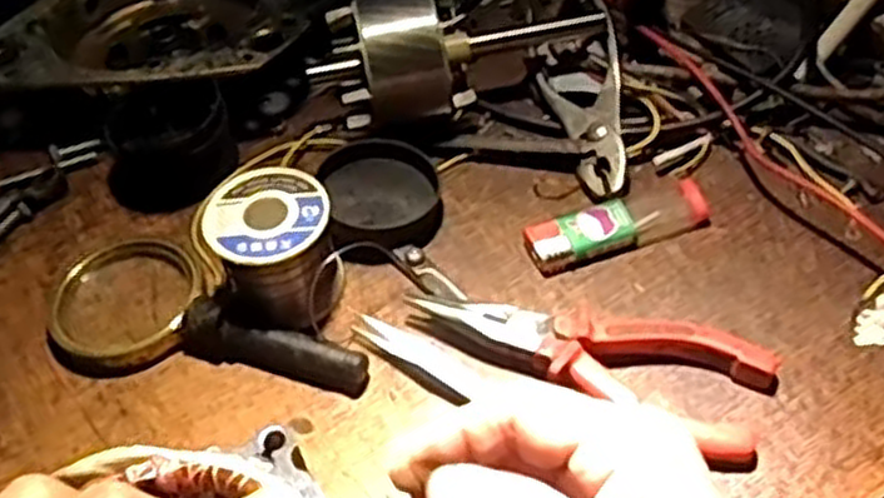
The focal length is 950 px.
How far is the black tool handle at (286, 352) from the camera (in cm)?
39.3
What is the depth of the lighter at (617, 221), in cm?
42.7
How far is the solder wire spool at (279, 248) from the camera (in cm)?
40.5
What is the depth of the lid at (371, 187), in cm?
43.7
